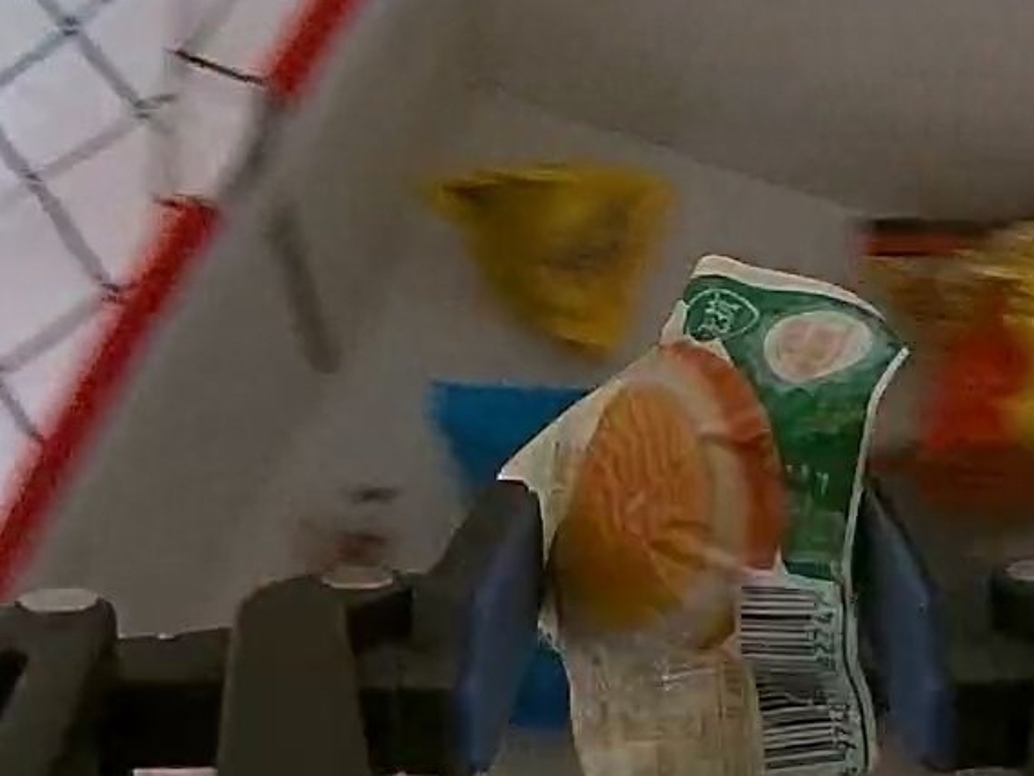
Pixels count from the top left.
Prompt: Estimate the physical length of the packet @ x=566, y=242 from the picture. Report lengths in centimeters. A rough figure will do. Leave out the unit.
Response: 6

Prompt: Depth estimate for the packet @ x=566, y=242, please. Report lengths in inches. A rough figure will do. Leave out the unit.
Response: 13

